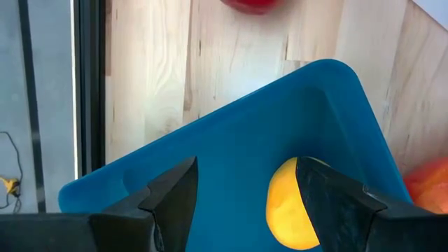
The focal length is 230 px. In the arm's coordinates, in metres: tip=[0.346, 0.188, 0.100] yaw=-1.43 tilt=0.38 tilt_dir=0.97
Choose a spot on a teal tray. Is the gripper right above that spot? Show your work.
Teal tray: pixel (231, 154)
Spot straight below the gripper: (269, 138)
Offset right in the image ≈ -0.037 m
Offset up in the image ≈ -0.017 m
Image right, in the arm's axes = (cos(yaw), sin(yaw)) = (cos(-1.43), sin(-1.43)) = (0.140, -0.990)
Image up, in the arm's axes = (-sin(yaw), cos(yaw)) = (0.990, 0.140)
Move = offset right × image right + offset up × image up = -0.037 × (0.140, -0.990) + (-0.017) × (0.990, 0.140) = (-0.022, 0.034) m
Goal = tip + move = (0.346, 0.188) + (-0.022, 0.034) = (0.324, 0.222) m
Distance to move = √((-0.022)² + 0.034²) = 0.040 m
Lined up (within 0.02 m)? 0.040 ≥ 0.02, so no
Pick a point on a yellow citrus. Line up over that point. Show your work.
Yellow citrus: pixel (290, 209)
Spot straight below the gripper: (269, 138)
Offset right in the image ≈ 0.020 m
Offset up in the image ≈ -0.050 m
Image right, in the arm's axes = (cos(yaw), sin(yaw)) = (cos(-1.43), sin(-1.43)) = (0.140, -0.990)
Image up, in the arm's axes = (-sin(yaw), cos(yaw)) = (0.990, 0.140)
Move = offset right × image right + offset up × image up = 0.020 × (0.140, -0.990) + (-0.050) × (0.990, 0.140) = (-0.047, -0.027) m
Goal = tip + move = (0.346, 0.188) + (-0.047, -0.027) = (0.299, 0.161) m
Distance to move = √((-0.047)² + (-0.027)²) = 0.054 m
Lined up before the move (within 0.02 m)? 0.054 ≥ 0.02, so no
